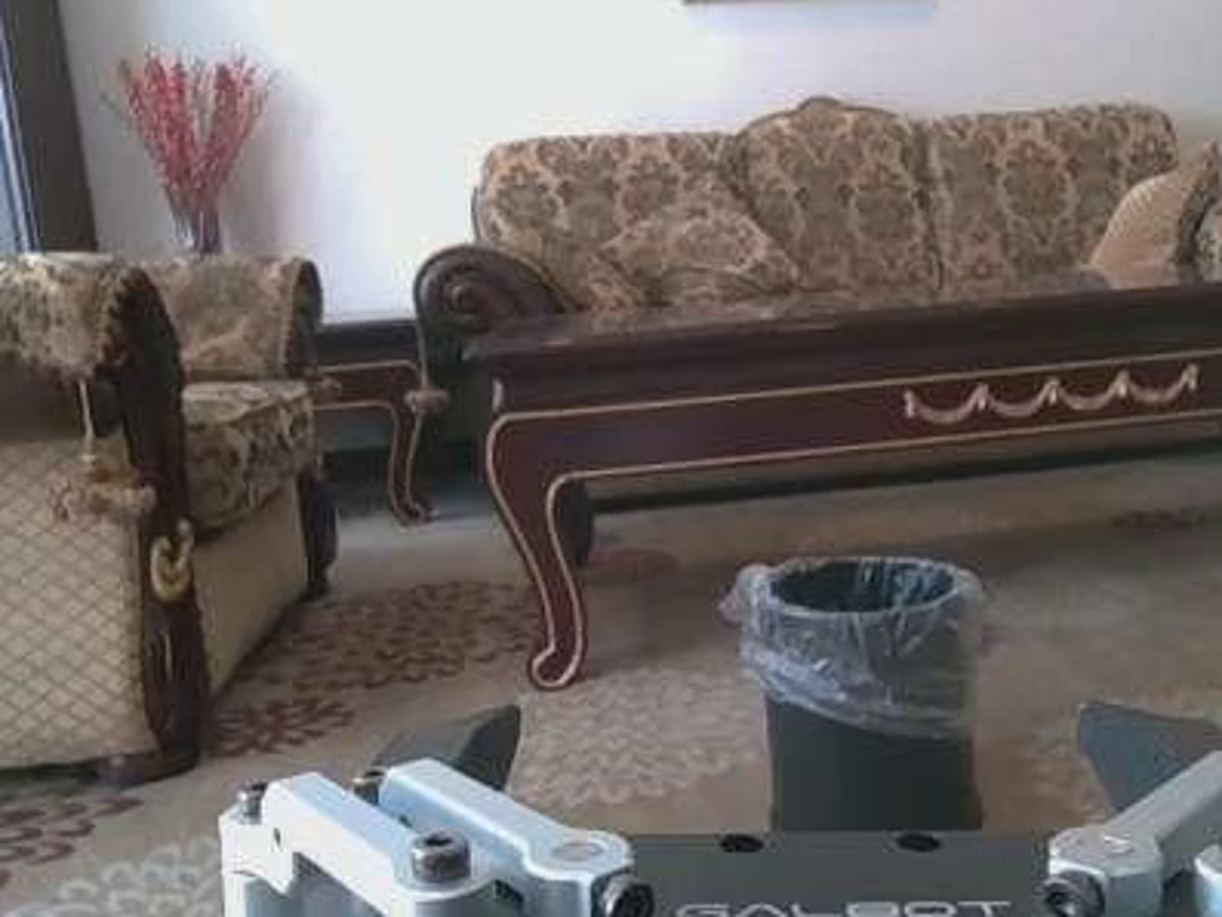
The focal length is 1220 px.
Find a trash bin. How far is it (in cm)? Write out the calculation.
Location: (863, 647)
Edge pixels: (764, 693), (971, 693)
Span in the image = 971 - 764 = 207 px
Real span ≈ 20.1 cm
Depth = focal length · real span / span in the image = 1220 · 20.1 / 207 = 118.5 cm
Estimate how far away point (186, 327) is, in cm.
215.3
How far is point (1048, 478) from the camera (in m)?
2.972
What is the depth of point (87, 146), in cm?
352.5
